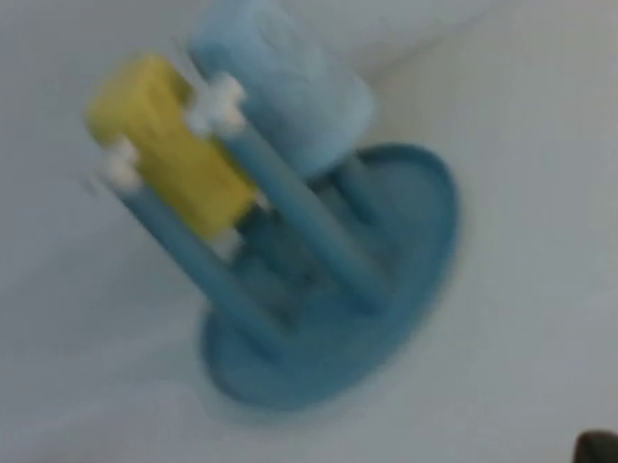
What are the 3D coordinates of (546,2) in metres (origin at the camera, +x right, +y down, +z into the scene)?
(0.154, -0.148, 0.552)

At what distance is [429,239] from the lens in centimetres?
45.5

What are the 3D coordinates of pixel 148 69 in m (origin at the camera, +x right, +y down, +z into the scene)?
(-0.090, -0.091, 0.470)

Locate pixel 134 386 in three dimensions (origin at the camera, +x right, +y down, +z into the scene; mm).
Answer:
(-120, 107, 563)

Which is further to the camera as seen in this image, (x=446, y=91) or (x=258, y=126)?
(x=446, y=91)

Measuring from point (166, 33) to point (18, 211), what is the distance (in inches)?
8.91

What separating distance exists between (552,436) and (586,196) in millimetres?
131

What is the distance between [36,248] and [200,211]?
0.322m

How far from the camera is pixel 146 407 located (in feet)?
1.761

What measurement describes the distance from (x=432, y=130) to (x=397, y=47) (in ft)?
0.344

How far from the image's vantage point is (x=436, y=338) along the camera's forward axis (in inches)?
16.00

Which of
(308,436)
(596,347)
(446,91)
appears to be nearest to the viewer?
(596,347)

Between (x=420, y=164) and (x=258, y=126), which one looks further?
(x=420, y=164)

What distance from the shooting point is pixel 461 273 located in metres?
0.426

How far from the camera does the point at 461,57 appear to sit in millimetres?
571

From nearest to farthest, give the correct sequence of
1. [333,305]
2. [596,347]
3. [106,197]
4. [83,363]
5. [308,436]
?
[596,347], [308,436], [333,305], [83,363], [106,197]

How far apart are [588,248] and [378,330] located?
0.113 metres

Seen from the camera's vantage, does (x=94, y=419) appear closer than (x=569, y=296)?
No

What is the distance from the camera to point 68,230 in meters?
0.737

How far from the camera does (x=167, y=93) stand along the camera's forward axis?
0.471 m

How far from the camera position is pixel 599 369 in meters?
0.337

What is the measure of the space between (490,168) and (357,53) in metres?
0.189

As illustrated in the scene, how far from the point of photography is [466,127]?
1.675 feet
